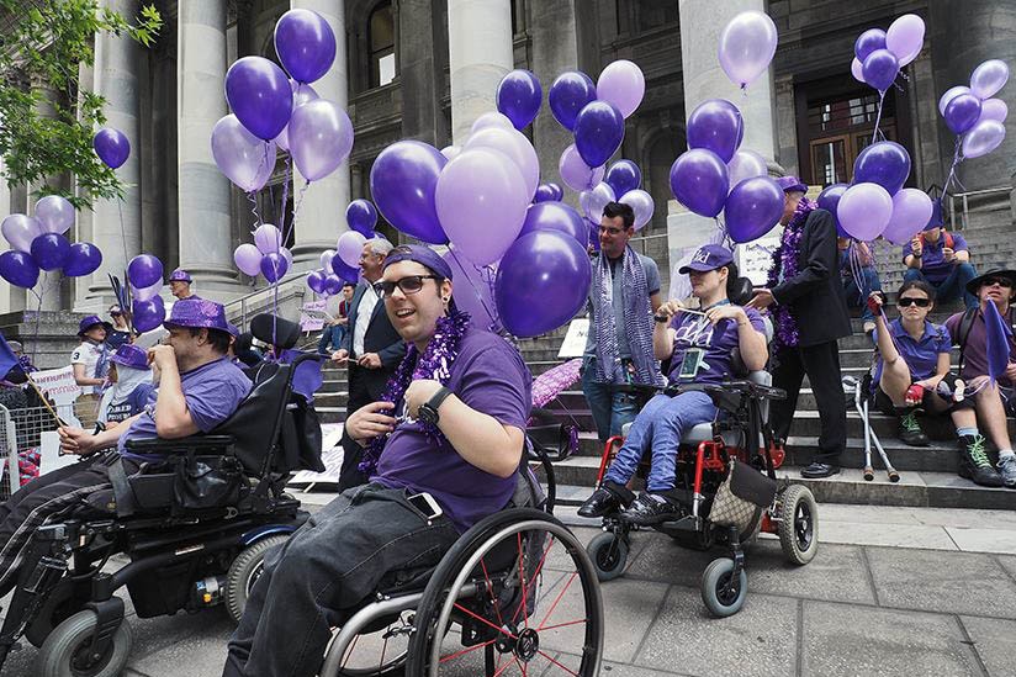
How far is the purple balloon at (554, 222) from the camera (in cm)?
277.1
